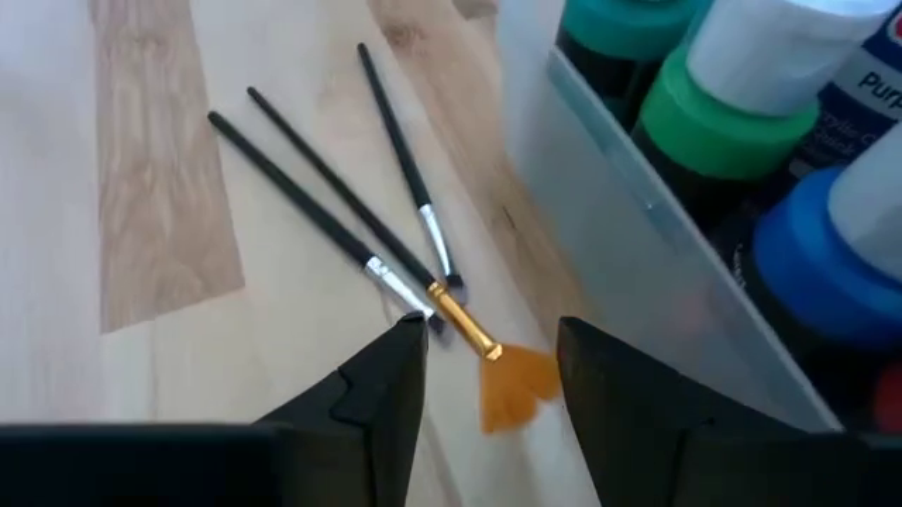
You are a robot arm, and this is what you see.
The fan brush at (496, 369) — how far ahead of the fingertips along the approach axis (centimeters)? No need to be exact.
3 cm from the fingertips.
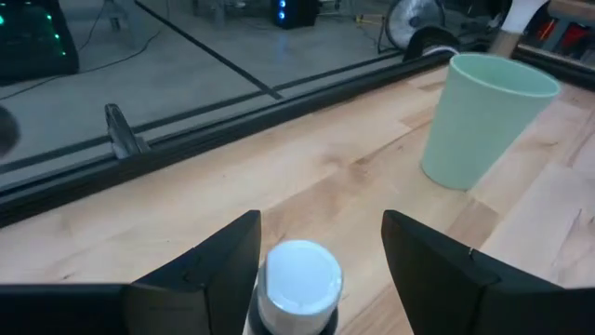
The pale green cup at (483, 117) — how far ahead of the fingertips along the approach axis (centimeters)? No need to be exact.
14 cm from the fingertips.
